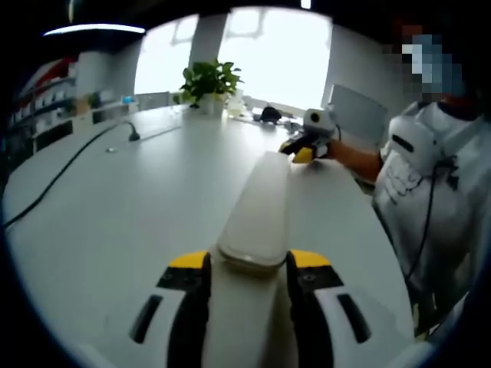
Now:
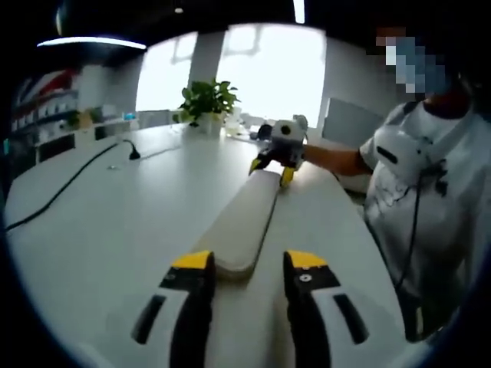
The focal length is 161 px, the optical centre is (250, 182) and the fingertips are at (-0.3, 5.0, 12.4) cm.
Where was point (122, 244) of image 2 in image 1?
[120, 236]
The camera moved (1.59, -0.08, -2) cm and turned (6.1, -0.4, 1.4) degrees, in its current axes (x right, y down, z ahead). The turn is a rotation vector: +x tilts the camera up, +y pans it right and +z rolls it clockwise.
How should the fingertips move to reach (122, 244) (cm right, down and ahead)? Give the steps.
In image 1: (120, 236)
Lens distortion: too large to triangulate
Depth ≈ 13.3 cm
Right of the camera ≈ -15.0 cm
Down from the camera ≈ 7.3 cm
From the fingertips = (right, down, depth) - fingertips = (-15.0, 7.3, 13.3) - (-0.3, 5.0, 12.4) = (-14.7, 2.3, 0.9) cm
Between the fingers? no
